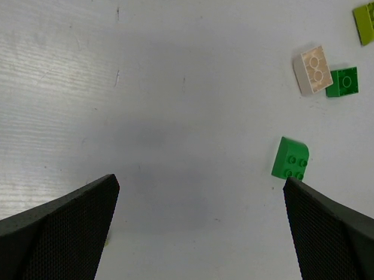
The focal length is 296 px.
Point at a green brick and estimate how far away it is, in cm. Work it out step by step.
Pixel: (291, 157)
Edge pixels: (286, 179), (296, 140)
Apparent span = √((296 − 286)² + (179 − 140)²) = 40 px
Real span ≈ 4.6 cm
Depth = focal length × real span / apparent span = 296 × 4.6 / 40 = 34.0 cm
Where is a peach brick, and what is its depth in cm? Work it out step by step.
Pixel: (311, 71)
Edge pixels: (305, 51), (319, 92)
Apparent span = √((319 − 305)² + (92 − 51)²) = 43 px
Real span ≈ 4.8 cm
Depth = focal length × real span / apparent span = 296 × 4.8 / 43 = 33.0 cm
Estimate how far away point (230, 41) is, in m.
0.307
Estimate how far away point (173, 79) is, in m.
0.290
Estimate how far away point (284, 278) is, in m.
0.376
